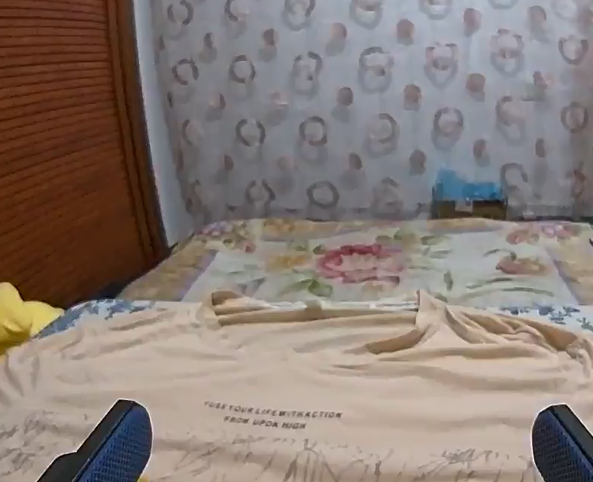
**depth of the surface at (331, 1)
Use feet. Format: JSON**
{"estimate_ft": 6.4}

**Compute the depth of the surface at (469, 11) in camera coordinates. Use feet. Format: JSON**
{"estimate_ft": 6.0}

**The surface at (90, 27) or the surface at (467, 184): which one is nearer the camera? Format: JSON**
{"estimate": "surface at (90, 27)"}

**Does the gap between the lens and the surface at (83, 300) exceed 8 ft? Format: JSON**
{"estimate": false}

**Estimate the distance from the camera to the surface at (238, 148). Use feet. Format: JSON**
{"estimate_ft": 7.5}

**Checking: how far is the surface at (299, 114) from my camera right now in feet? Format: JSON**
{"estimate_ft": 7.1}

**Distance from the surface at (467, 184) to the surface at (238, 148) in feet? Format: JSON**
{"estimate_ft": 3.7}

